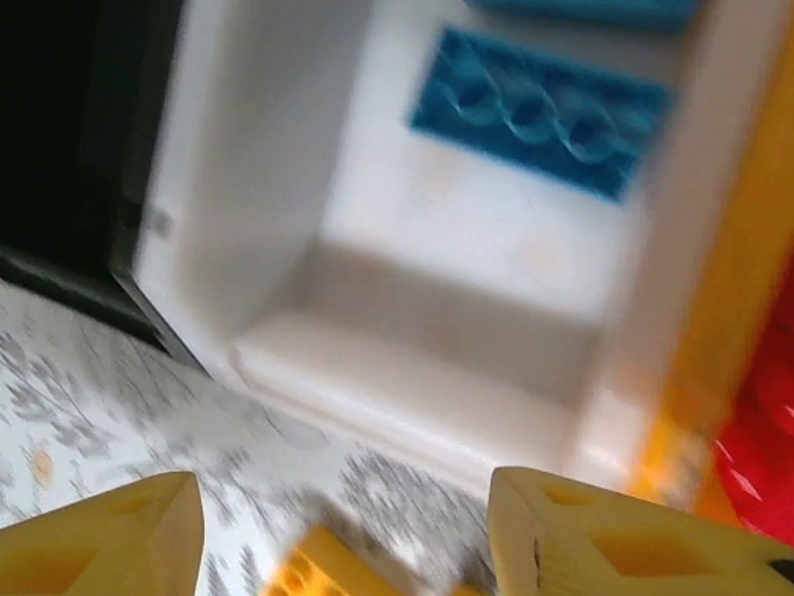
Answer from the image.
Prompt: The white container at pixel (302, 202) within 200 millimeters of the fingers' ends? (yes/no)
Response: Yes.

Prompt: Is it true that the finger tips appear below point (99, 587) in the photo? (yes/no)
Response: No.

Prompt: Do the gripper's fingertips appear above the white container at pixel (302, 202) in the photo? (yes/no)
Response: No.

